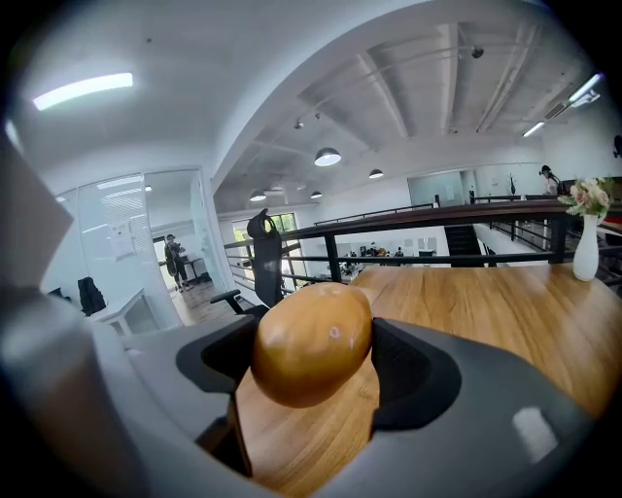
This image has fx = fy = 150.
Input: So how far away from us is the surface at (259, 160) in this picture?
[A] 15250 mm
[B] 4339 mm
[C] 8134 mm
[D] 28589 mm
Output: [B] 4339 mm
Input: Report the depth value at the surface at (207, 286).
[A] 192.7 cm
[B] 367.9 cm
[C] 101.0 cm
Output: [B] 367.9 cm
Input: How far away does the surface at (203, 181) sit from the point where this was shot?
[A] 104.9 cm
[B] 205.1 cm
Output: [B] 205.1 cm
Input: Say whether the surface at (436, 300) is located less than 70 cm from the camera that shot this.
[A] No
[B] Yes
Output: [B] Yes
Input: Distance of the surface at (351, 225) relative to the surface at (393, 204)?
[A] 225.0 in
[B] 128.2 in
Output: [A] 225.0 in
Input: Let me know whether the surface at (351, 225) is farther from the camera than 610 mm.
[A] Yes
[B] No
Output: [A] Yes
